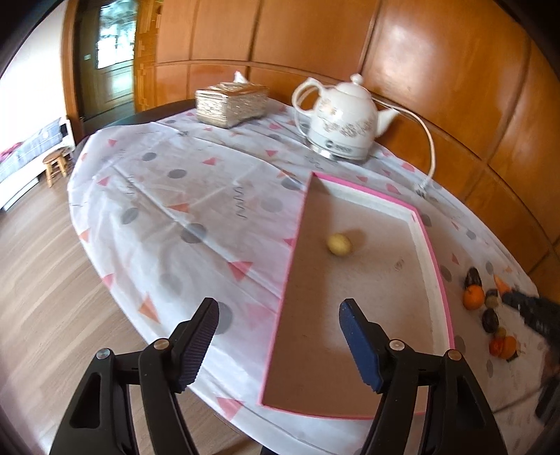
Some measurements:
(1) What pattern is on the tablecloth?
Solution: Grey dots and pinkish triangles
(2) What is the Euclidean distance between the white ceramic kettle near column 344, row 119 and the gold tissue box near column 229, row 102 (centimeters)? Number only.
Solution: 26.0
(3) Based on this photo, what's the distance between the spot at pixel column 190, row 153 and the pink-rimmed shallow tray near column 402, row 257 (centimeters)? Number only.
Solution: 39.2
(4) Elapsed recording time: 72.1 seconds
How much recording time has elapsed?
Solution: The elapsed recording time is 72.1 seconds.
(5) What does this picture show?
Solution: It shows black gripper fingers over a cloth-covered table with a pink-rimmed tray, a white kettle and some small fruit-like items.
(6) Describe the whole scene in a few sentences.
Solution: A table with a patterned white cloth stands against a wood-panelled wall, holding a shallow pink-rimmed tray, a white floral kettle and a box with tissue sticking out of it. Small orange and dark fruit-like items lie to the right of the tray, which has one small yellowish-brown round item in it. Black gripper fingers reach in from the bottom, and a doorway and a small wooden stool are visible at the left.
